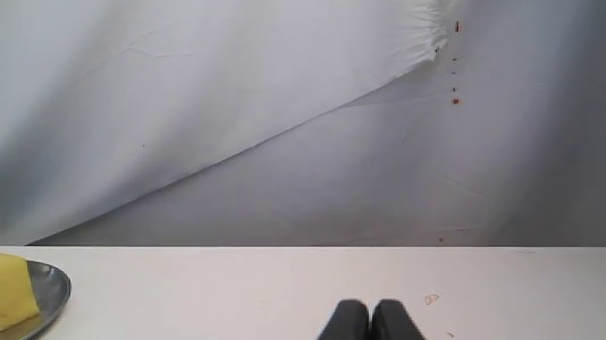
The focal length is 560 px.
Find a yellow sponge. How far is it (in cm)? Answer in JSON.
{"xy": [18, 306], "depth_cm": 56.1}
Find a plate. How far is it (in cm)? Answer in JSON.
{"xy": [51, 283], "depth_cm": 61.7}
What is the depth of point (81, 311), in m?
0.581
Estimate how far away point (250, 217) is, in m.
0.939
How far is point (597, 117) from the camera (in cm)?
84.6
